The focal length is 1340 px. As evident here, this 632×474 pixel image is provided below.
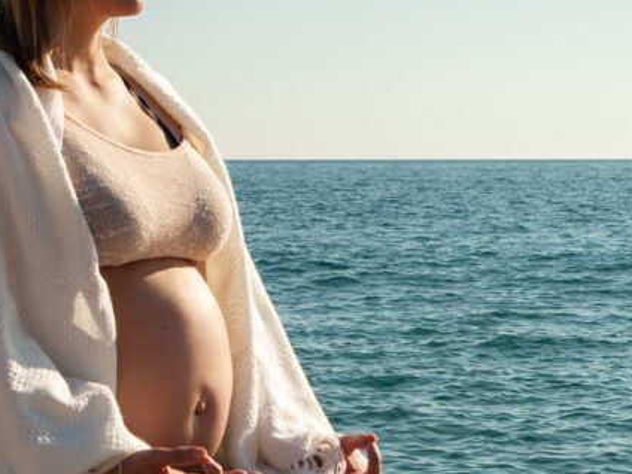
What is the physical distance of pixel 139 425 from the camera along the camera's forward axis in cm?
337

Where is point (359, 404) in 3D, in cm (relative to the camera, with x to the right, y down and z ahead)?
(39, 149, 1193)

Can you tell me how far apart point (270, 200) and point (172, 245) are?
64951 mm

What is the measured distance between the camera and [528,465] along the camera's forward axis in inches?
362

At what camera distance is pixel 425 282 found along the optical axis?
2418 cm

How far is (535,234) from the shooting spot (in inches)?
1483

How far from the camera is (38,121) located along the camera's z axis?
10.4 ft

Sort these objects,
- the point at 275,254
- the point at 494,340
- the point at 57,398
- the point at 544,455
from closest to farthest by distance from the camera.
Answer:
the point at 57,398 → the point at 544,455 → the point at 494,340 → the point at 275,254

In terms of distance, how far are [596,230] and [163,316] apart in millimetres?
36790

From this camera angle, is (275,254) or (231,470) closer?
(231,470)

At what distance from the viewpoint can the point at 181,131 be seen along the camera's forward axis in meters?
3.82

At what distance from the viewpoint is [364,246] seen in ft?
111

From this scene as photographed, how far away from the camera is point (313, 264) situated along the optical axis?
2868 centimetres

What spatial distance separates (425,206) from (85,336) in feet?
177

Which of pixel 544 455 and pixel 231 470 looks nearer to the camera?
pixel 231 470

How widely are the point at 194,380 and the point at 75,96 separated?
78 cm

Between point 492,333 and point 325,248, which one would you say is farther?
point 325,248

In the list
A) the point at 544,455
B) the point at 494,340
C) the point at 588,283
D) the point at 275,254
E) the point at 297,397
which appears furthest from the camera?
the point at 275,254

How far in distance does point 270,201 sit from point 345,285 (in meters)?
42.7

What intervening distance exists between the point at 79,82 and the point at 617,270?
23.6 metres

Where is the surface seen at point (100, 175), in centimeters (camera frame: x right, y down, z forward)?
(-52, -15, 329)

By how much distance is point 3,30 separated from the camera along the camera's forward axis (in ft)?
11.0

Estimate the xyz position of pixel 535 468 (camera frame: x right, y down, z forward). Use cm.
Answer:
(150, 158, 910)
